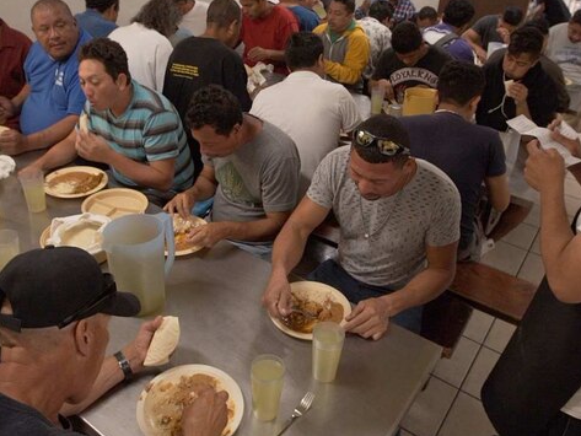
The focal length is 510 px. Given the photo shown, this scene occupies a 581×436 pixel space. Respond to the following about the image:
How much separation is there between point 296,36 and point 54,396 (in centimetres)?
266

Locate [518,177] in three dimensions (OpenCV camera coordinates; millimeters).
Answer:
(1306, -240, 3047)

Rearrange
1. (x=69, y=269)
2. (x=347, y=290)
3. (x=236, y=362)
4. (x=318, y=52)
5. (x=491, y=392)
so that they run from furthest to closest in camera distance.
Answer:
(x=318, y=52), (x=347, y=290), (x=491, y=392), (x=236, y=362), (x=69, y=269)

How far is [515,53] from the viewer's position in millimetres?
3259

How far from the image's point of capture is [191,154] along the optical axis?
2.90 m

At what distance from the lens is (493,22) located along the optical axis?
5.64m

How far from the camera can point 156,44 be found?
3434 mm

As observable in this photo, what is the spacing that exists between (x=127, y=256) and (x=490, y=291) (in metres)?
1.61

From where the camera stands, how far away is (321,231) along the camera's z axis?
8.83 feet

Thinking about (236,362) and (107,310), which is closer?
(107,310)

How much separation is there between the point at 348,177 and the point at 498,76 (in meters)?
2.05

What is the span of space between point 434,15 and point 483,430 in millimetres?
4237

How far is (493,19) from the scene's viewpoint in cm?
565

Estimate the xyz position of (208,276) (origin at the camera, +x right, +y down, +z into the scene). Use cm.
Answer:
(-31, 22, 188)

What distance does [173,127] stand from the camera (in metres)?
2.53

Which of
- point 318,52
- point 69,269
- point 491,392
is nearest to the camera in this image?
point 69,269

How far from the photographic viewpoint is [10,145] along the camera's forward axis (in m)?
2.66

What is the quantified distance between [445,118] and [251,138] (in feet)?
3.17

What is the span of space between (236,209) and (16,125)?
1830mm

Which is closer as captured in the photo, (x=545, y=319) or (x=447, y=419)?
(x=545, y=319)

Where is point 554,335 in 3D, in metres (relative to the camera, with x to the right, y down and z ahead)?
(0.80, 0.36, 1.65)

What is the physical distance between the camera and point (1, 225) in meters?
2.08

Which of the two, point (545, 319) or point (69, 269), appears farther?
point (545, 319)
